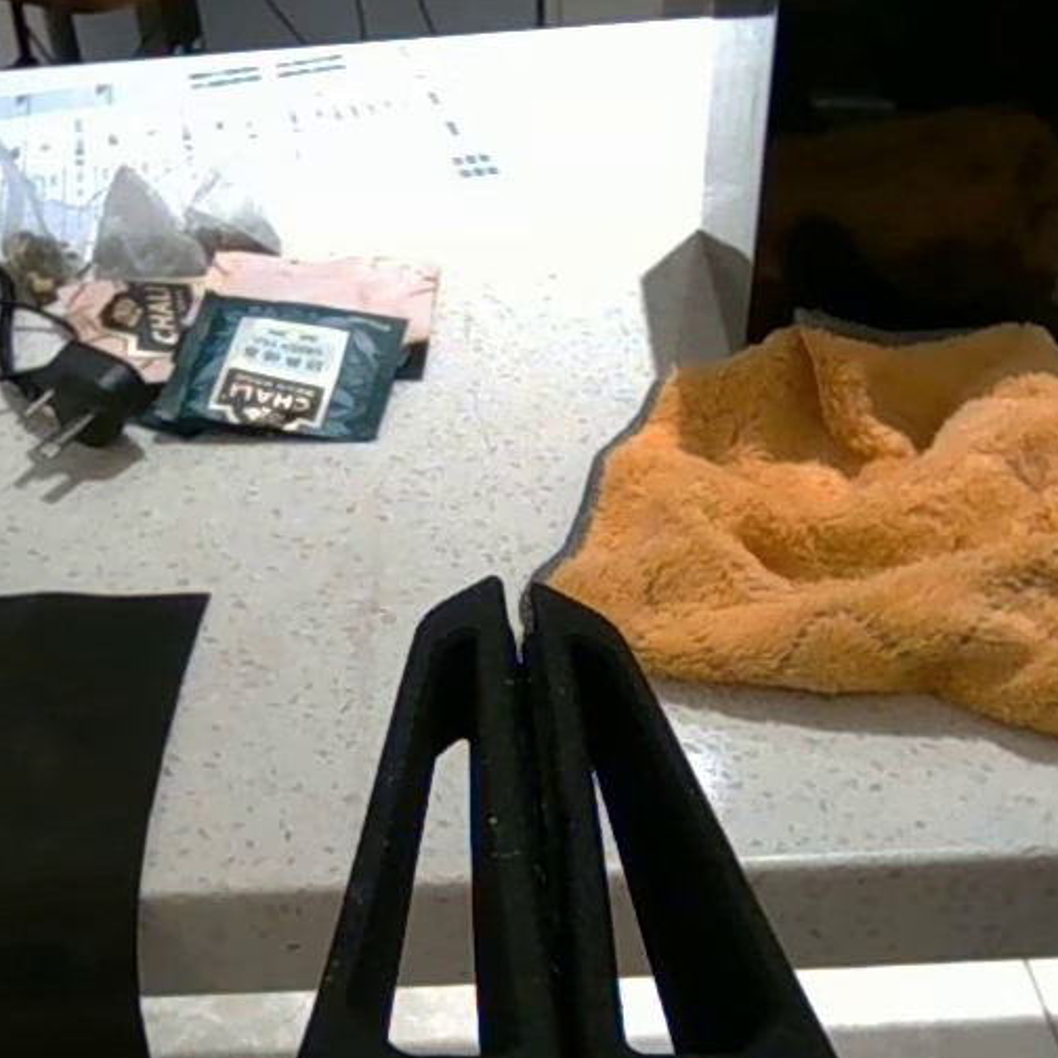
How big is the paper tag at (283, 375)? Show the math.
Physical size: about 3.7 cm
Edges: (221, 366), (335, 384)
Apparent size = sqrt((335 - 221)^2 + (384 - 366)^2) = 115 px
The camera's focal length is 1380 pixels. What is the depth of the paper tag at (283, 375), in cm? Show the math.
Distance from the camera = focal length * physical size / apparent size = 1380 * 3.7 / 115 = 44.4 cm
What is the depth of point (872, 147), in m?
0.385
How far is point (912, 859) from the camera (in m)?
0.288
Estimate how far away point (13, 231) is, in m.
0.538
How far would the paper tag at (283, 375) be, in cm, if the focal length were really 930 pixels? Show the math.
Distance from the camera = focal length * physical size / apparent size = 930 * 3.7 / 115 = 29.9 cm
